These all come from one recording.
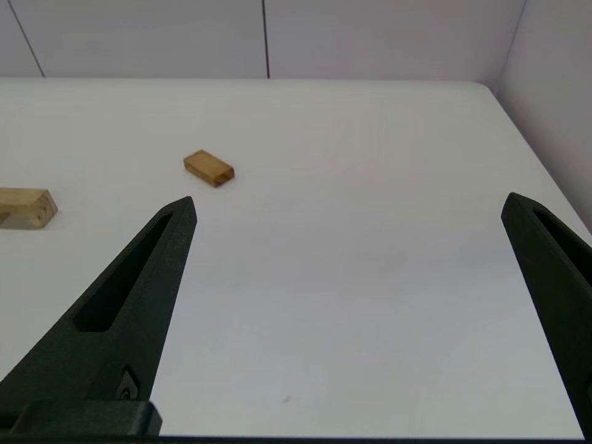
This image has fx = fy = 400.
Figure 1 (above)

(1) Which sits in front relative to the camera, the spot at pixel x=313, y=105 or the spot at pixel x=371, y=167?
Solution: the spot at pixel x=371, y=167
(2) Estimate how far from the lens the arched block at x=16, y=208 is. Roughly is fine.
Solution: 384 millimeters
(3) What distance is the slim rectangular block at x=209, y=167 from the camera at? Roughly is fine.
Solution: 447 millimeters
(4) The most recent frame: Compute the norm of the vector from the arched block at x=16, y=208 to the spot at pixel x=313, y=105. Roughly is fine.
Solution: 391 millimeters
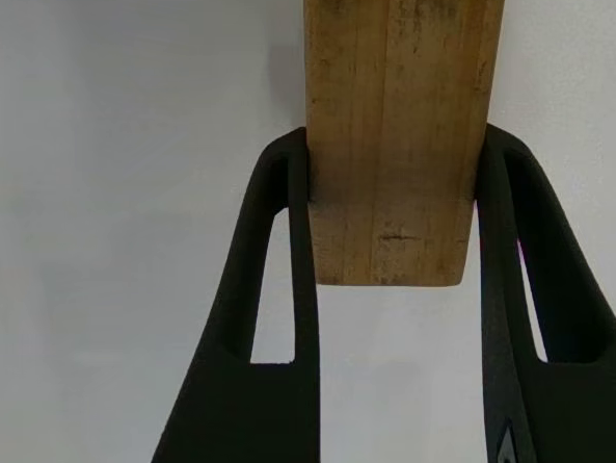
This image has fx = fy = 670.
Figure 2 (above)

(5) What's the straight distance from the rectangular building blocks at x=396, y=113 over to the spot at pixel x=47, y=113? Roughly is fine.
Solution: 102 millimeters
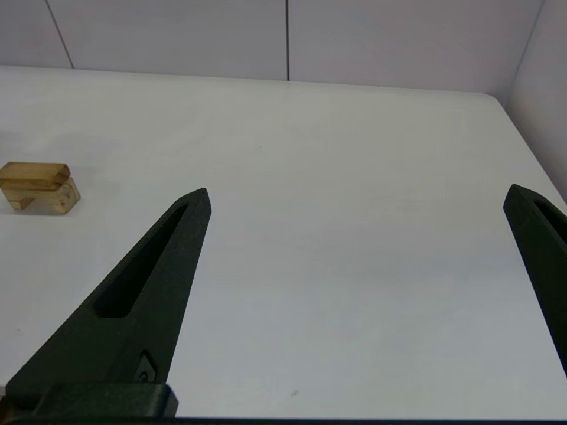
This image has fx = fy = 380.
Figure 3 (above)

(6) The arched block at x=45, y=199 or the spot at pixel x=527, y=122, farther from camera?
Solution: the spot at pixel x=527, y=122
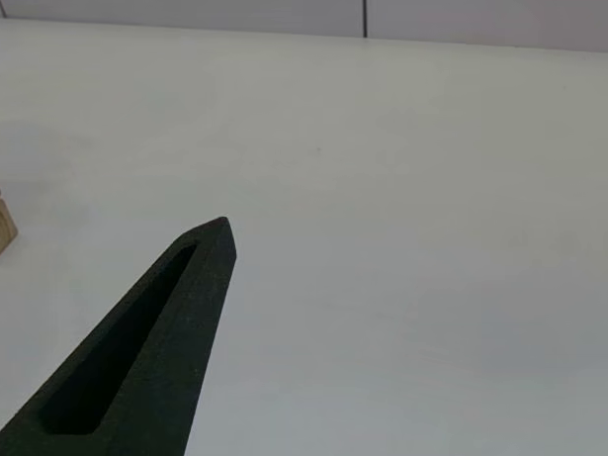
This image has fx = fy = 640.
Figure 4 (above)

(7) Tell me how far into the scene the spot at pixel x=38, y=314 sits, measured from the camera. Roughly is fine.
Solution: 381 millimeters
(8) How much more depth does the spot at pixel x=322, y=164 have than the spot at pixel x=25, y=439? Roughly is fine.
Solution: 411 millimeters
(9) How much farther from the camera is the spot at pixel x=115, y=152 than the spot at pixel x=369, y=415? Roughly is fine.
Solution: 225 millimeters
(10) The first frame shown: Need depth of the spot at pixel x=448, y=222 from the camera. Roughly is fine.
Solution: 380 millimeters
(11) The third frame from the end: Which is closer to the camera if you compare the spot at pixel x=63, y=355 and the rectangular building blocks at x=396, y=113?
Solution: the rectangular building blocks at x=396, y=113
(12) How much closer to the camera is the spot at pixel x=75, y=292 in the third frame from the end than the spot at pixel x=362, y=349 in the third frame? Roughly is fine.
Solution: 59 millimeters
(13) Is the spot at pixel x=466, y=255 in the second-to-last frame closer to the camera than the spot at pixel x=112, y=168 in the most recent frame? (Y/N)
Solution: Y
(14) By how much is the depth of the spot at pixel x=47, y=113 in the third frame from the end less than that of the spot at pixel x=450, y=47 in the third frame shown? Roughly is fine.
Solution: 406 millimeters
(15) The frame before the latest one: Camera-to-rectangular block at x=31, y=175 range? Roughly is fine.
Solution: 389 millimeters
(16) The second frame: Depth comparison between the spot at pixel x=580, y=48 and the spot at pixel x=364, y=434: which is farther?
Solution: the spot at pixel x=364, y=434
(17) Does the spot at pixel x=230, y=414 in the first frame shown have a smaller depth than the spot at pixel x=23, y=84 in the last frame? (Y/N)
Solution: Y
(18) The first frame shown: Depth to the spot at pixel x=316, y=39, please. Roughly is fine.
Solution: 620 millimeters
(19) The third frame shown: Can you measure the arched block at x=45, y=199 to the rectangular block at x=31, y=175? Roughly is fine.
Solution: 26 millimeters
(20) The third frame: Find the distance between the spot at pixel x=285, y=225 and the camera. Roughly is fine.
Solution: 383 millimeters
